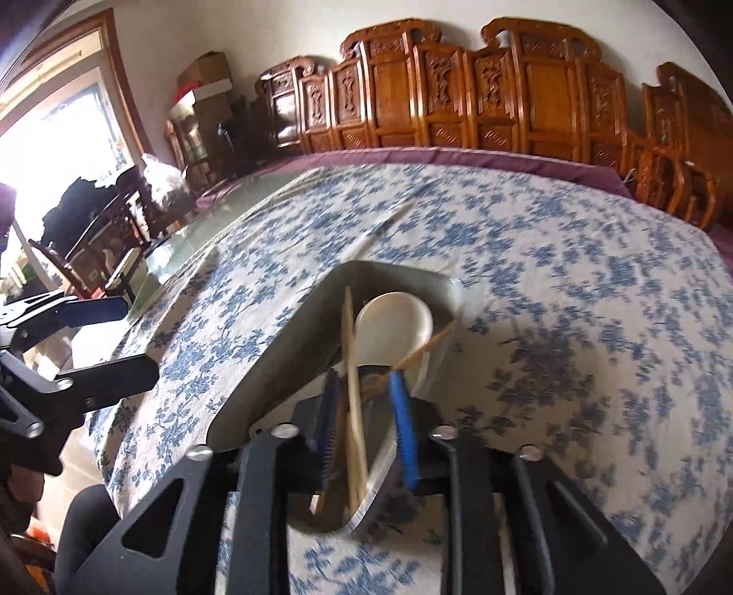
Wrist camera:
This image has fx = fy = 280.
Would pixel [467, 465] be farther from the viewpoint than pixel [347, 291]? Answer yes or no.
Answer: No
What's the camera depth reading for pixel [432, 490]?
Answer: About 6.4 cm
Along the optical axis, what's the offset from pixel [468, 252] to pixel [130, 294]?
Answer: About 12.2 cm
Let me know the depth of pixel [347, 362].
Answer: About 21.2 cm
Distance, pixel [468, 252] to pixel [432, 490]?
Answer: About 30.7 cm
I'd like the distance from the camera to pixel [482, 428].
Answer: About 18.1 cm
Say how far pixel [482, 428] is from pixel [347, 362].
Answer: About 11.5 cm
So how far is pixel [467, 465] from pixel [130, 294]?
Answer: About 65.6 cm
